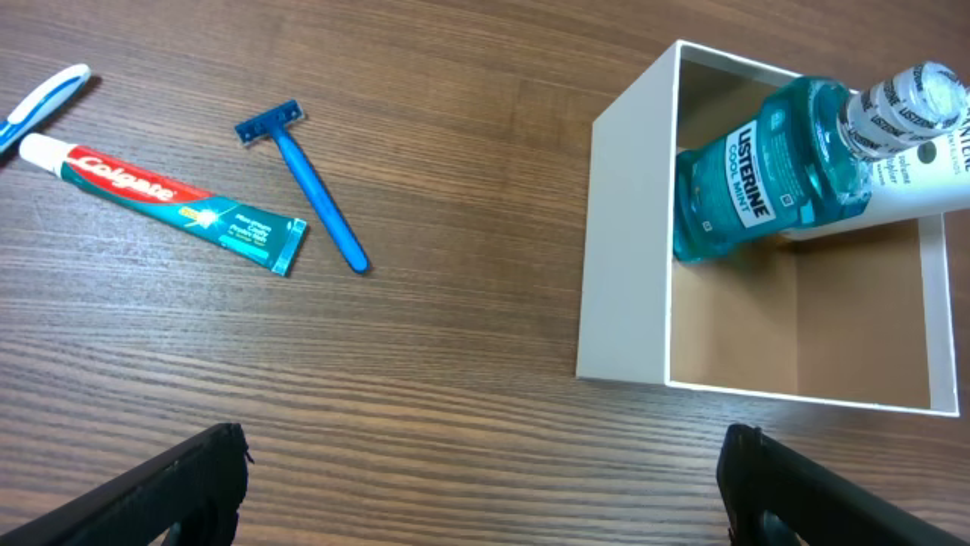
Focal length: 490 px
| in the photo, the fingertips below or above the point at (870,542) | Above |
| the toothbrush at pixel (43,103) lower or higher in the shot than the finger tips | Higher |
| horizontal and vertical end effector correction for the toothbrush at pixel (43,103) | Left 24.4 cm and up 3.8 cm |
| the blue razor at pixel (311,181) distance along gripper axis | 21.5 cm |
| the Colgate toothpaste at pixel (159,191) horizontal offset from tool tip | Left 18.0 cm |
